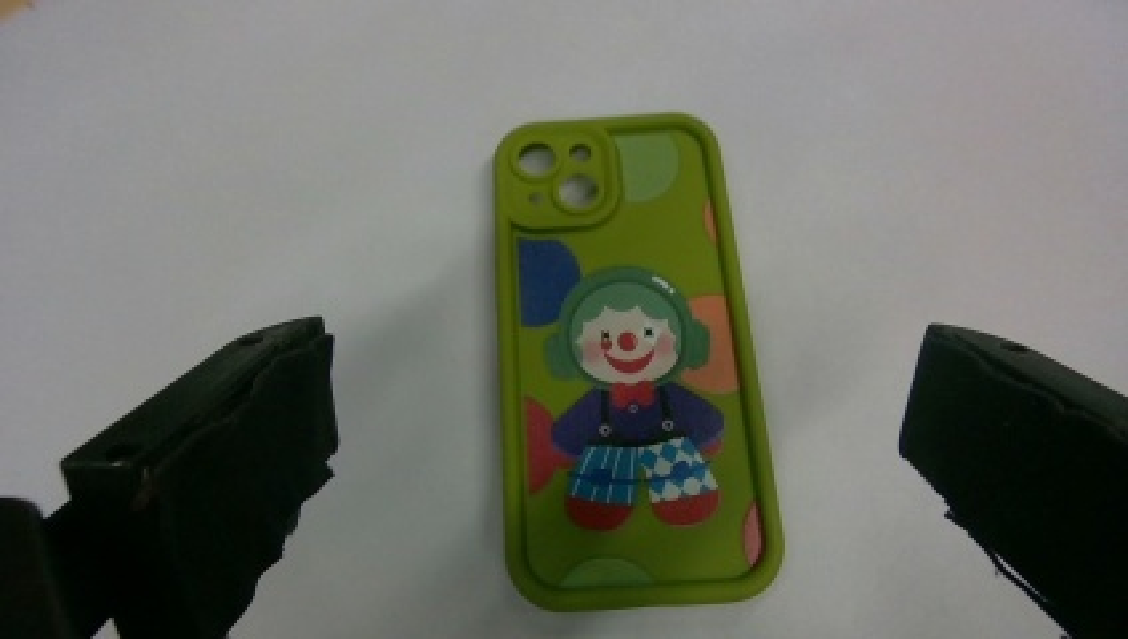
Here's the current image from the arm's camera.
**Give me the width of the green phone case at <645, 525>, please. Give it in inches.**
Approximately 2.9 in

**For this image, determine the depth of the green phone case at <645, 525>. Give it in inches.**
Approximately 6.2 in

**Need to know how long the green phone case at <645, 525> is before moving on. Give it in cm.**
Approximately 14.9 cm

